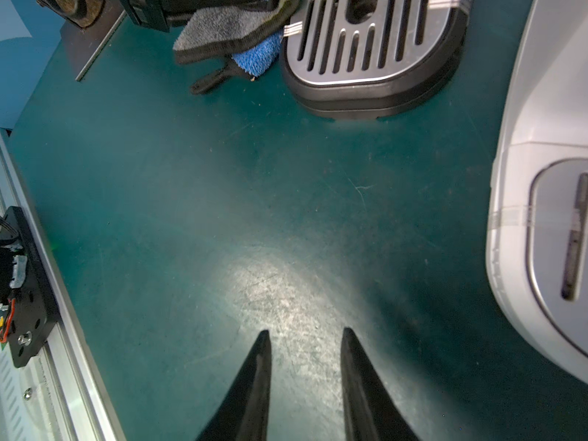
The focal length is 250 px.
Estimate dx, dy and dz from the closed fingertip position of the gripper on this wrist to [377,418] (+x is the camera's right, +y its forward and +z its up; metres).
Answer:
(0.016, -0.041, 0.007)

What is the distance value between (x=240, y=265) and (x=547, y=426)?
0.579 ft

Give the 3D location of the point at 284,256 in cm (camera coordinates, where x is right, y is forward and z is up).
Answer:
(-0.7, 17.2, -2.3)

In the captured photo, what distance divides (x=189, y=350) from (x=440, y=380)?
0.552 feet

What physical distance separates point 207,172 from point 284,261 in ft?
0.34

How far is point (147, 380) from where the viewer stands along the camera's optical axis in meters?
0.20

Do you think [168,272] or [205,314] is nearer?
[205,314]

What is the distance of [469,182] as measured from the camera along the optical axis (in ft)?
0.43

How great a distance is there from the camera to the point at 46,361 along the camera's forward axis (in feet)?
0.86

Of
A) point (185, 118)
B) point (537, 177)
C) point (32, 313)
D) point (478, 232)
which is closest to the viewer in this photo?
point (537, 177)

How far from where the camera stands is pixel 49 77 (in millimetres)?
401

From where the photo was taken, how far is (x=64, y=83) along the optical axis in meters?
0.37

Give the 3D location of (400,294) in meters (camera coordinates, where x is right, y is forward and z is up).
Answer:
(0.060, 0.138, -0.038)

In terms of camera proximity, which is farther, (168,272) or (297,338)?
(168,272)

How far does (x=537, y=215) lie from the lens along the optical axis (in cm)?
10.3

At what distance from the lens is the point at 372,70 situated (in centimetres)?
14.6

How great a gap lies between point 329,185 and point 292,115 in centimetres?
6.3

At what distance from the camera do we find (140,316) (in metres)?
0.22

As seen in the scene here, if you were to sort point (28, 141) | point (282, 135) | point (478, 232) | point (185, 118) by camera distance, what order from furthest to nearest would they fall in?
point (28, 141) → point (185, 118) → point (282, 135) → point (478, 232)

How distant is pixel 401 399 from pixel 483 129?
14.3 centimetres

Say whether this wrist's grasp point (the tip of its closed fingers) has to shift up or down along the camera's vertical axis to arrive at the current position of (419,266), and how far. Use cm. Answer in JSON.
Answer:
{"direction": "up", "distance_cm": 2.5}

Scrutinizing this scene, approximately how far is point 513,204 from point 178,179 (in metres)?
0.24

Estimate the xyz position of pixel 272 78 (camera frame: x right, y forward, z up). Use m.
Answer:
(-0.017, 0.203, 0.110)

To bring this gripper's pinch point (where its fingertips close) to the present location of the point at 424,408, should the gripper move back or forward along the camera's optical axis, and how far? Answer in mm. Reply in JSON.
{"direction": "forward", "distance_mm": 28}

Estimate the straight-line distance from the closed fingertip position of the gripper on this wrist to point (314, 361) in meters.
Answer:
0.06

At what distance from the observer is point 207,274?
0.647 feet

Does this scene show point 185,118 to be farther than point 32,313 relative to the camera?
No
